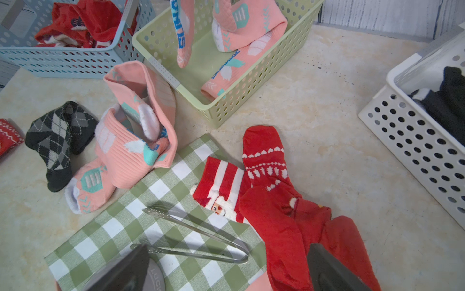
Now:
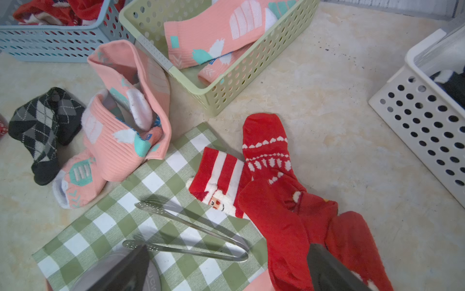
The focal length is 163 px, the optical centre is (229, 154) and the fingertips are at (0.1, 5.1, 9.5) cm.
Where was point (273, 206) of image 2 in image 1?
[271, 211]
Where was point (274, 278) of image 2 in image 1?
[272, 280]
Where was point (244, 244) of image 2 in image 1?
[245, 248]
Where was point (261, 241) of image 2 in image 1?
[260, 244]
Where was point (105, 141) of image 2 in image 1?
[117, 151]
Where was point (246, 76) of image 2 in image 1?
[245, 92]
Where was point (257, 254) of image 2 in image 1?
[256, 257]
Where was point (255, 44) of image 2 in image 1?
[254, 65]
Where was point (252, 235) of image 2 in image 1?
[252, 239]
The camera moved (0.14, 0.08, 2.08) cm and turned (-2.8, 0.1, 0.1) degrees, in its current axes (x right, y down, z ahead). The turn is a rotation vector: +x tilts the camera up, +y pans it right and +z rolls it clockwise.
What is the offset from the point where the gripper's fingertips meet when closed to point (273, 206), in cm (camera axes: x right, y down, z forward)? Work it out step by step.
Same point in image 1: (271, 211)
Lens distortion: small
With the camera's turn undone = (271, 211) rotated by (2.8, -0.1, -0.1) degrees = (270, 202)
Parallax in y = 202 - 206 = -4 px, too small to triangulate
Estimated depth ≈ 20.0 cm
Right of the camera ≈ 5.4 cm
Down from the camera ≈ 5.9 cm
Offset = (right, down, depth) - fingertips = (5.4, 5.9, 20.0) - (0.1, 5.1, 9.5) = (5.3, 0.8, 10.5) cm
If I closed now, would that point be between the fingertips? no
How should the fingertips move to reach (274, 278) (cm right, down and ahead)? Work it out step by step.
Same point in image 1: (272, 280)
Lens distortion: small, but non-square pixels can throw off triangulation
Estimated depth ≈ 20.0 cm
Right of the camera ≈ 5.5 cm
Down from the camera ≈ 14.2 cm
Offset = (right, down, depth) - fingertips = (5.5, 14.2, 20.0) - (0.1, 5.1, 9.5) = (5.4, 9.1, 10.5) cm
If I closed now, would that point be between the fingertips? no
